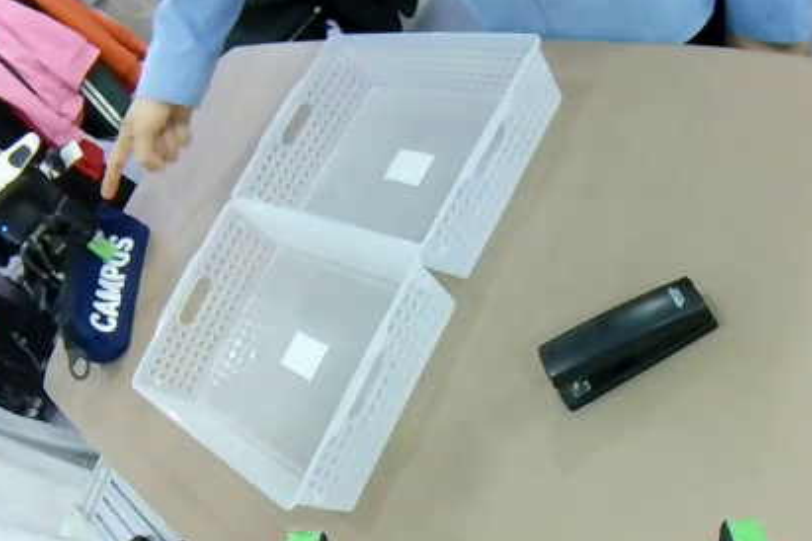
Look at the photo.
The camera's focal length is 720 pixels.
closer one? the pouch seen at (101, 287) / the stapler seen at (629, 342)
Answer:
the stapler
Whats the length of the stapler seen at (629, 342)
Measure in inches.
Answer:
4.4 inches
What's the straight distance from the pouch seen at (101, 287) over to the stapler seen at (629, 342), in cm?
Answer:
71.0 centimeters
